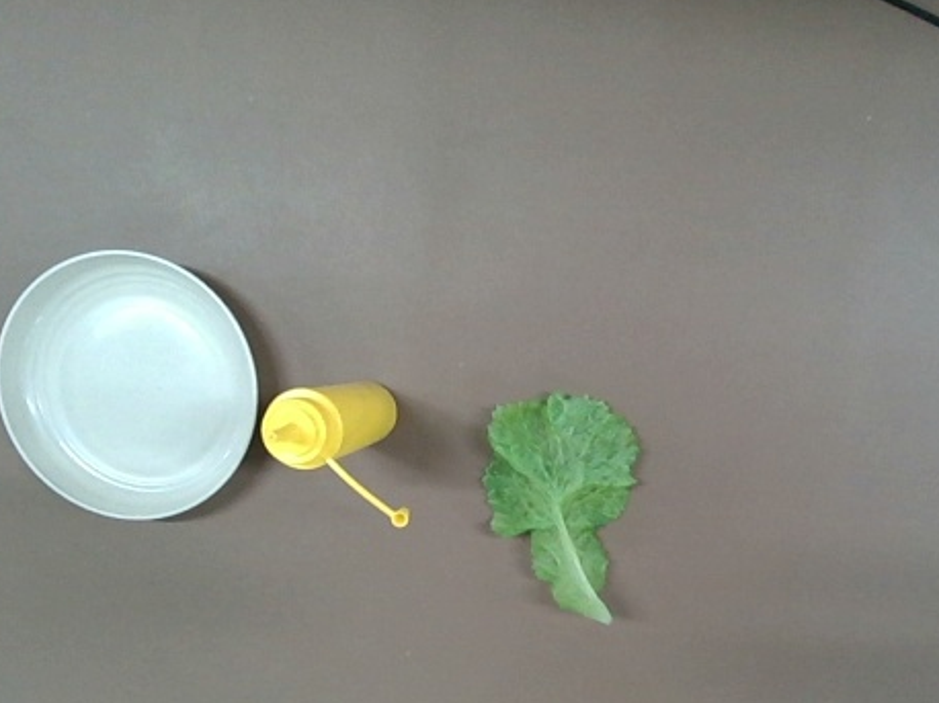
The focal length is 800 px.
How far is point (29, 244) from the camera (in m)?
0.595
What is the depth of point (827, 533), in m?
0.605
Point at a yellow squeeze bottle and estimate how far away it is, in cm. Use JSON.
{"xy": [310, 427], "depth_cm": 46.3}
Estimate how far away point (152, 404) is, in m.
0.604
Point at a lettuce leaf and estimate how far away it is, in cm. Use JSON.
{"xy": [556, 478], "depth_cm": 58.7}
